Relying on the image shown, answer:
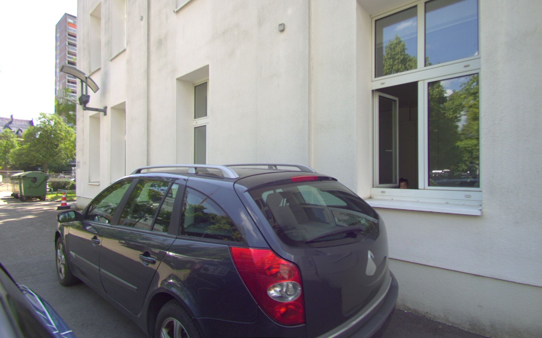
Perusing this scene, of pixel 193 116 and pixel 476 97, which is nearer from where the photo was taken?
pixel 193 116

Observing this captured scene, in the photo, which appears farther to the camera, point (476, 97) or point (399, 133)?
point (476, 97)

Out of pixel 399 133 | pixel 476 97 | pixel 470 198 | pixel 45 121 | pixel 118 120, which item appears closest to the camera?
pixel 470 198

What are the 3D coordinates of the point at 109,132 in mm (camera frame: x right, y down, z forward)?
(-4724, -1032, 8480)

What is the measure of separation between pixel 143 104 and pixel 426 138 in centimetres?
602

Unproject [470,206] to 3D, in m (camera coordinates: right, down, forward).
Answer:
(1.77, 0.32, 2.45)

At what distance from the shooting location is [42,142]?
50720mm

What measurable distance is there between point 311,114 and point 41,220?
8698mm

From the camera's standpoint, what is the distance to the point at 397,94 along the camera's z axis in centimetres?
375

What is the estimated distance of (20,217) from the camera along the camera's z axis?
877 centimetres

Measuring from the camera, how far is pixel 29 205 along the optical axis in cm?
1181

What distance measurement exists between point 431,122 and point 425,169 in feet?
1.64

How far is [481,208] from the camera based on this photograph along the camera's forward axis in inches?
93.8

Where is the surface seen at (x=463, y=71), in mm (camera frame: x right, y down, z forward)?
(2032, -971, 2914)

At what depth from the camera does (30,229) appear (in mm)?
6946

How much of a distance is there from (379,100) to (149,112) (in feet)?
16.9

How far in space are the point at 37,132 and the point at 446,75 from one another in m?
65.9

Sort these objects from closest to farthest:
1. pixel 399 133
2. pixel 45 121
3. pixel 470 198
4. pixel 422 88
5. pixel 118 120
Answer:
pixel 470 198, pixel 422 88, pixel 399 133, pixel 118 120, pixel 45 121

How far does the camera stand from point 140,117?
22.3 feet

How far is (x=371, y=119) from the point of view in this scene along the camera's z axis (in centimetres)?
337

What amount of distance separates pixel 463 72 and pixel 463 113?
437cm

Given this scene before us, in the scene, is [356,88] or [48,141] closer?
[356,88]

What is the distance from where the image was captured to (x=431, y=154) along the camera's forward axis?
3.06 metres
